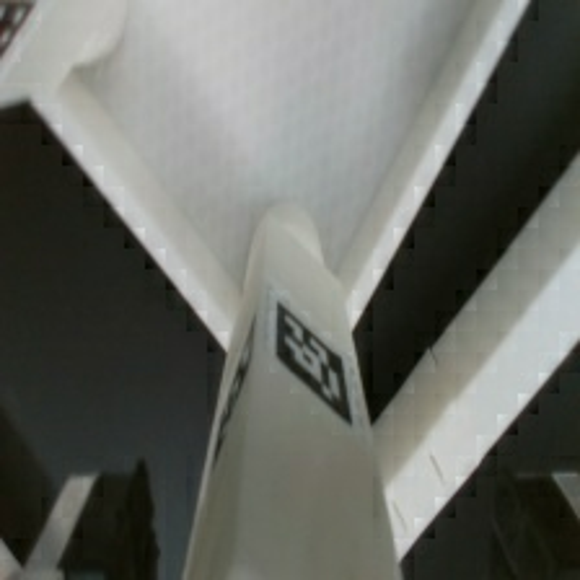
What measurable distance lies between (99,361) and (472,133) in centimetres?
18.0

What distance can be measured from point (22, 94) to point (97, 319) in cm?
7.7

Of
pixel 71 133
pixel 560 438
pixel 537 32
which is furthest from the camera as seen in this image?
pixel 560 438

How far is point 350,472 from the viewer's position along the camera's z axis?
0.268 ft

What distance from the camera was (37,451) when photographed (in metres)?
0.203

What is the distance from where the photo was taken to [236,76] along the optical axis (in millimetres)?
172

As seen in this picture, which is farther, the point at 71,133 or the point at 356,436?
the point at 71,133

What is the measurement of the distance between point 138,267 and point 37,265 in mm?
45

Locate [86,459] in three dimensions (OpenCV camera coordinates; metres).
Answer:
(-0.103, 0.049, 0.204)

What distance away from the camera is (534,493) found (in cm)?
7.8

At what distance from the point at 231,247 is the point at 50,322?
8.7 cm

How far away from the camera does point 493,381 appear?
167 millimetres

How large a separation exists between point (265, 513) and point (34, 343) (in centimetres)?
17.6

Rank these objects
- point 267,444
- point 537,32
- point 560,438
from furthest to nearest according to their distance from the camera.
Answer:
1. point 560,438
2. point 537,32
3. point 267,444

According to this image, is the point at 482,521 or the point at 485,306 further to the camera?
the point at 482,521

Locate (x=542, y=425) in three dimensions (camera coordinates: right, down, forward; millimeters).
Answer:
(124, 40, 206)

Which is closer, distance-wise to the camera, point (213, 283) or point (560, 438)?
point (213, 283)

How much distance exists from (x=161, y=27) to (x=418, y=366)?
0.469ft

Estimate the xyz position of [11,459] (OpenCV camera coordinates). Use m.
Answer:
(-0.140, 0.049, 0.203)

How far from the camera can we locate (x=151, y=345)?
19.4cm

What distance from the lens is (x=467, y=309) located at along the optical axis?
0.190 metres

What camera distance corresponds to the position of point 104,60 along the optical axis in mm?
170

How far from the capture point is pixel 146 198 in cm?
16.3
